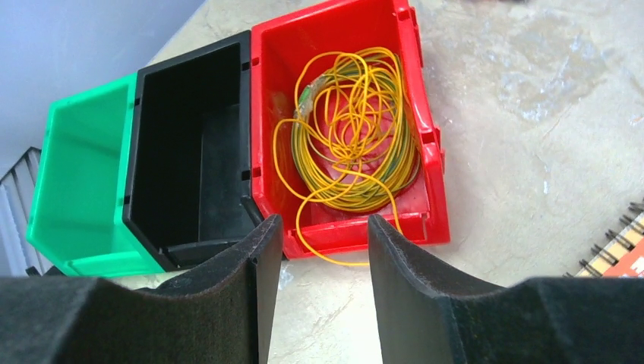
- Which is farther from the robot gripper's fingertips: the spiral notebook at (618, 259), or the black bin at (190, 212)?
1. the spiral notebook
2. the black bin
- 2.
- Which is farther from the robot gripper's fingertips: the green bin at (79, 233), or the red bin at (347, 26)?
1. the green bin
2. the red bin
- 1.
